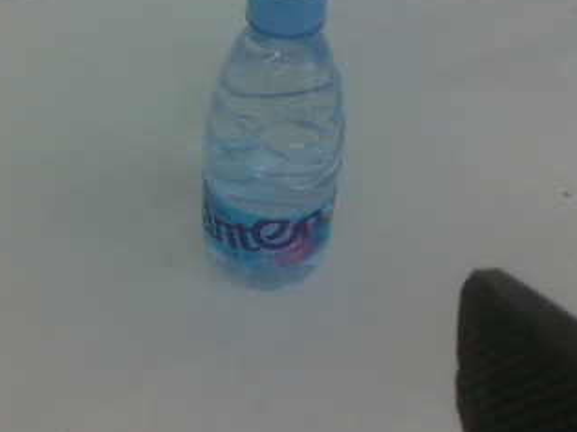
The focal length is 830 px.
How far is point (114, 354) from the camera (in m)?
0.402
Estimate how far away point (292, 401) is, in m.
0.378
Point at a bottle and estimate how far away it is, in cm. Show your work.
Location: (273, 136)
Edge pixels: (207, 118), (343, 135)
Size in the image = √((343 - 207)² + (135 - 118)²) = 137 px
True size ≈ 6.2 cm
Distance from the camera = focal length · true size / size in the image = 830 · 6.2 / 137 = 37.6 cm
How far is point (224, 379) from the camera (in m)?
0.389
